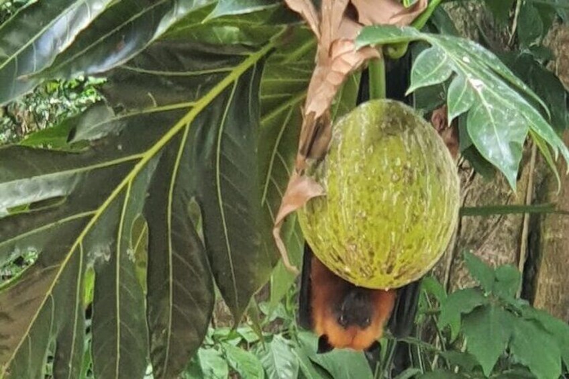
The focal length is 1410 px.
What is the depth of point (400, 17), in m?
1.113
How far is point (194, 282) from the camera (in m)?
1.422
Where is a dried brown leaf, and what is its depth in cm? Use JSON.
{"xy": [291, 204], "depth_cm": 111.9}
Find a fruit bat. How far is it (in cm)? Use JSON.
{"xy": [340, 308], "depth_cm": 129.0}
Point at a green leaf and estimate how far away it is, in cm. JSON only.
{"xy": [284, 142], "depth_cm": 152.0}
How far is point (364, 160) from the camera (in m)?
1.116
